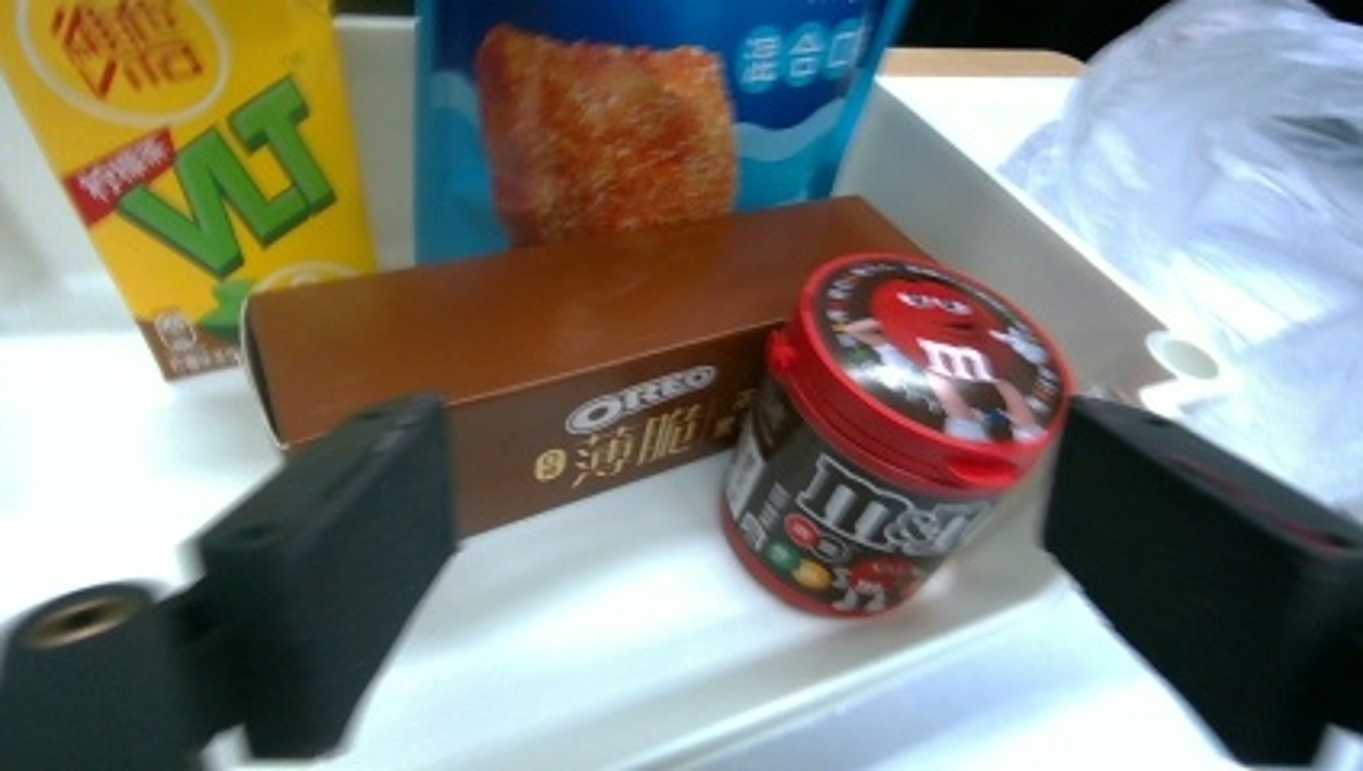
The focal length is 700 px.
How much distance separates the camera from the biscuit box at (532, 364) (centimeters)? 15.9 cm
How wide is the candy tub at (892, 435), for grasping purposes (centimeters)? 6.4 cm
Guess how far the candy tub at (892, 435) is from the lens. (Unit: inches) 5.6 in
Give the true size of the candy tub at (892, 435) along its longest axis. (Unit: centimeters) 9.4 cm
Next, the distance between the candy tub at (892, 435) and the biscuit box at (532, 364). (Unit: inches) 3.2 in
